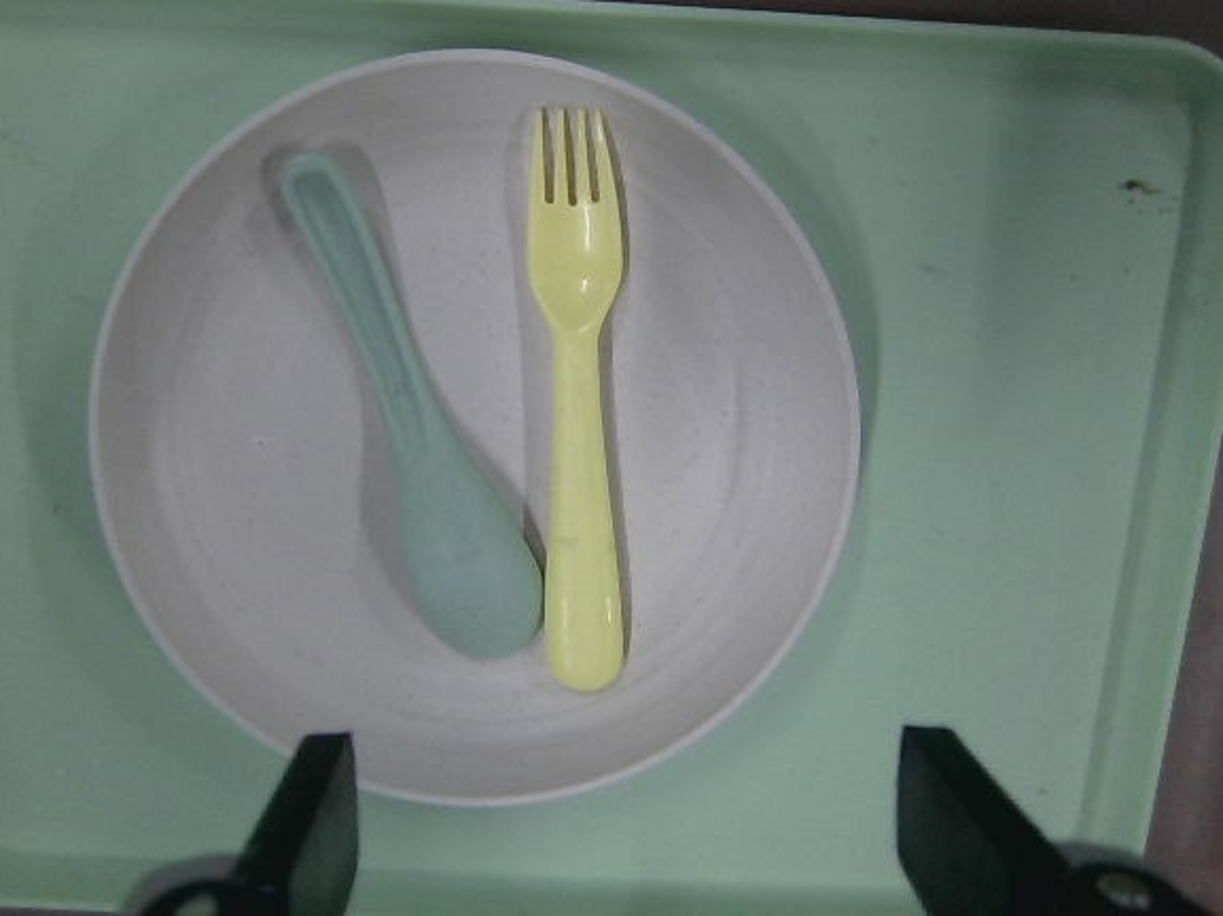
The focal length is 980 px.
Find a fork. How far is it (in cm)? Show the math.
Pixel: (581, 450)
Endpoints: (575, 111), (575, 690)
Size in pixels = 690 − 111 = 579 px
True size ≈ 16.0 cm
Depth = focal length × true size ÷ size in pixels = 980 × 16.0 ÷ 579 = 27.1 cm
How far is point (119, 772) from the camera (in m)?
0.29
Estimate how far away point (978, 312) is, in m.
0.28
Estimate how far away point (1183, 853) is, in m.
0.31
